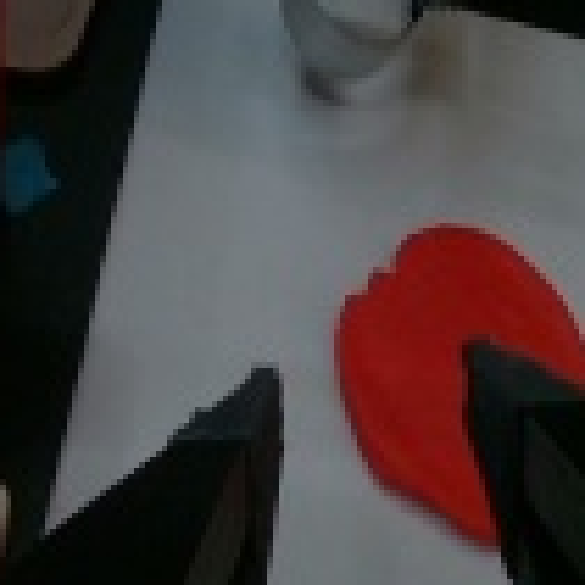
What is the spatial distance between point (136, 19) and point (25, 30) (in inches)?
1.82

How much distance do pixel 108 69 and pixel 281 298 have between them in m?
0.109

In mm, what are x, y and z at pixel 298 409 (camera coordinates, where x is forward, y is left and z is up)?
(298, -2, -30)

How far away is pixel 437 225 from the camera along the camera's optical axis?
33.4 cm

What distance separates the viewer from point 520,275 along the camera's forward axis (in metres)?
0.331

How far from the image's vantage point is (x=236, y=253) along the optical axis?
325 millimetres

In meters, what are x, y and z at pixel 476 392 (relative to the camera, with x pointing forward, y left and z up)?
(0.137, -0.029, -0.012)

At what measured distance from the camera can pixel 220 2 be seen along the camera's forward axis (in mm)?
389

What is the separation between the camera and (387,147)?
0.362 m

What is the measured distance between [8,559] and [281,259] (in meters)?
0.123

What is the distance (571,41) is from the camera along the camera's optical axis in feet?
1.359

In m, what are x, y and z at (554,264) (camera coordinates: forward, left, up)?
(0.345, -0.106, 0.008)

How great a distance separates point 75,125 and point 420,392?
15.6 cm

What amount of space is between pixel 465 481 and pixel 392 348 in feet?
0.140

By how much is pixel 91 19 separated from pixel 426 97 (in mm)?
146

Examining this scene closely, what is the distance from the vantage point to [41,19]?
367 millimetres

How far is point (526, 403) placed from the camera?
0.377ft

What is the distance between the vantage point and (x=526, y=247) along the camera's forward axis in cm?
34.7
